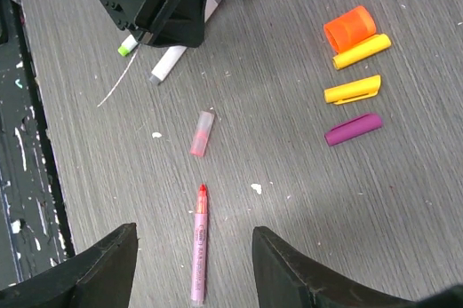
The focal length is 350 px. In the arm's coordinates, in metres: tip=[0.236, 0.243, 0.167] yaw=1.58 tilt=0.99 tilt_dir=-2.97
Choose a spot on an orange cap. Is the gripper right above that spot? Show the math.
Orange cap: at (347, 31)
Where the gripper would land: (241, 229)
Gap right in the image ≈ 0.089 m
Gap up in the image ≈ 0.154 m
Image right, in the arm's axes = (cos(yaw), sin(yaw)) = (cos(1.58), sin(1.58)) = (-0.009, 1.000)
Image up, in the arm's axes = (-sin(yaw), cos(yaw)) = (-1.000, -0.009)
Move = gap right · image right + gap up · image up = 0.089 · (-0.009, 1.000) + 0.154 · (-1.000, -0.009) = (-0.155, 0.088) m
New position = tip + move = (0.236, 0.243) + (-0.155, 0.088) = (0.081, 0.331) m
Length of the move = √((-0.155)² + 0.088²) = 0.178 m
Lined up (within 0.02 m)? 0.178 ≥ 0.02, so no
